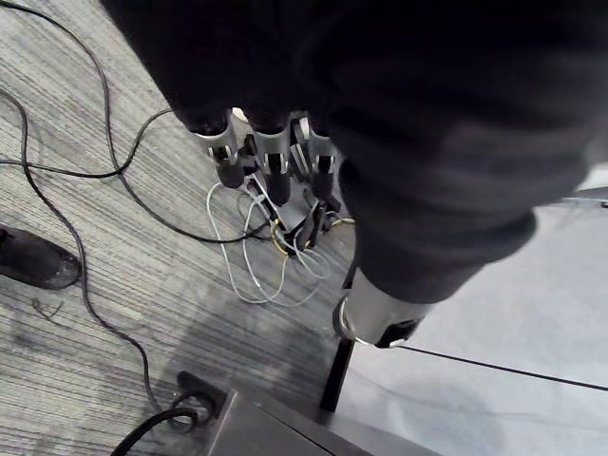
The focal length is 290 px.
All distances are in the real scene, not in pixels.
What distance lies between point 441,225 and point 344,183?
0.022 meters

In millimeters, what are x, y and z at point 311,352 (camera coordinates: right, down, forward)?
(-2, 308, 754)

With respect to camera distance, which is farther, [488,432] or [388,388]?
[388,388]

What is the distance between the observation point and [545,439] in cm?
47.1

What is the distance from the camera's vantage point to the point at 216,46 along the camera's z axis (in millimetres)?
61

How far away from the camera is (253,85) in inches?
2.80

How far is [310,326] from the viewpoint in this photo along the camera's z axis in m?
0.760

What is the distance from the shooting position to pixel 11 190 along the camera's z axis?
1.355 feet

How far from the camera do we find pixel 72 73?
477 millimetres

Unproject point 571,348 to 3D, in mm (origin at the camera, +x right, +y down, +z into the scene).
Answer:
(475, 204, 515)

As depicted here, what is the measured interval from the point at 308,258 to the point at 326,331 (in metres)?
0.213

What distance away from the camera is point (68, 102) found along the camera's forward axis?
46.9cm

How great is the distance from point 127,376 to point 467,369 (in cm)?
65.1

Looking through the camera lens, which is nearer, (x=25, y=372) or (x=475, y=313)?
(x=25, y=372)

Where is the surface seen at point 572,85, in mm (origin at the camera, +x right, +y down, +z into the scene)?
(35, -20, 38)

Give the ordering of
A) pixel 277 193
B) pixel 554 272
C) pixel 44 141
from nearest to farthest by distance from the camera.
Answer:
1. pixel 277 193
2. pixel 44 141
3. pixel 554 272

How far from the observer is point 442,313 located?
0.696 metres

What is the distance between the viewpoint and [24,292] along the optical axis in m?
0.406

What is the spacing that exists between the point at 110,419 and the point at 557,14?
63.5 centimetres

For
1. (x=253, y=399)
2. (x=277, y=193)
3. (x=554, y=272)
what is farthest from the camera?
(x=554, y=272)

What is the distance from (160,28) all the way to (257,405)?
1.205ft

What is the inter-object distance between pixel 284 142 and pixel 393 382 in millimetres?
697

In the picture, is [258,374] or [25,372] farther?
[258,374]
